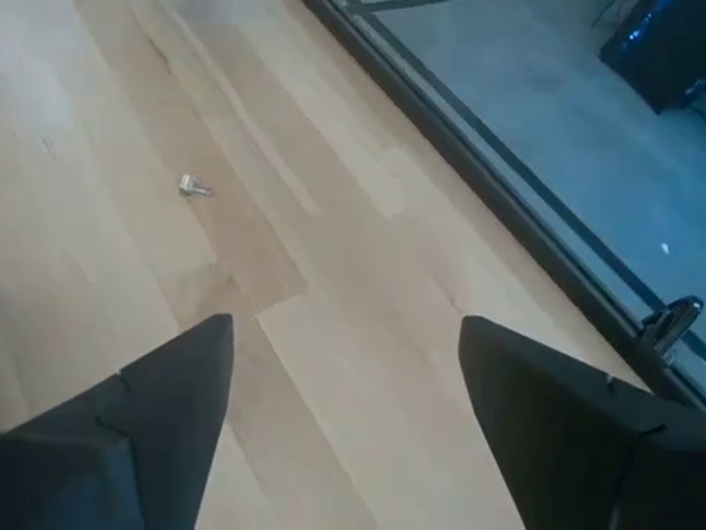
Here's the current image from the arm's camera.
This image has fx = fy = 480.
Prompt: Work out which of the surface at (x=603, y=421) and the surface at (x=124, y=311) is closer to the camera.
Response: surface at (x=603, y=421)

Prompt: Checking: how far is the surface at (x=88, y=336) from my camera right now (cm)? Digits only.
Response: 27.8

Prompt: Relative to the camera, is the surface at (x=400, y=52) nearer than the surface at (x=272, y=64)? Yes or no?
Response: No.

